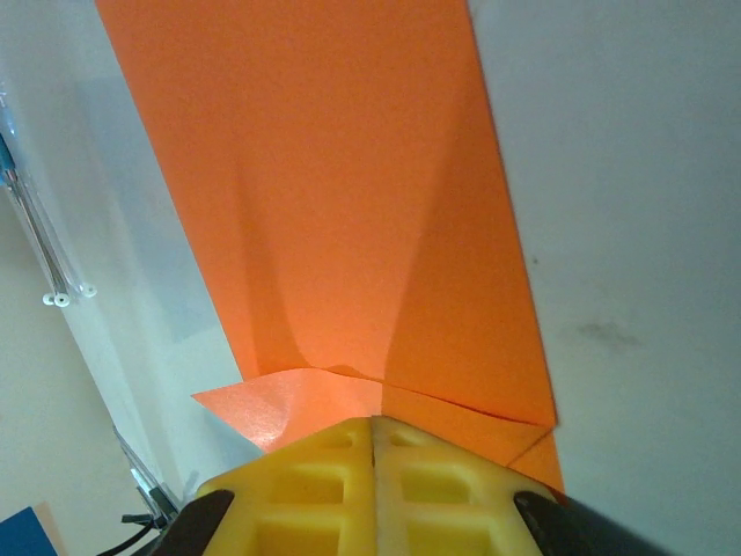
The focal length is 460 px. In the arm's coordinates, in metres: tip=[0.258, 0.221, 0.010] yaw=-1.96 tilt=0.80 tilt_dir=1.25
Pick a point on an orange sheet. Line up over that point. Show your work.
Orange sheet: pixel (320, 130)
Where the gripper would land: (380, 436)
Error right in the picture ≈ -0.014 m
Error up in the picture ≈ 0.060 m
Picture right, in the arm's axes = (cos(yaw), sin(yaw)) = (cos(-1.96), sin(-1.96)) = (-0.379, -0.925)
Picture up, in the arm's axes = (-sin(yaw), cos(yaw)) = (0.925, -0.379)
Move = error right × picture right + error up × picture up = -0.014 × (-0.379, -0.925) + 0.060 × (0.925, -0.379) = (0.061, -0.010) m
New position = tip + move = (0.258, 0.221) + (0.061, -0.010) = (0.319, 0.211) m
Distance to move = √(0.061² + (-0.010)²) = 0.062 m
Already lined up (within 0.02 m)? 0.062 ≥ 0.02, so no
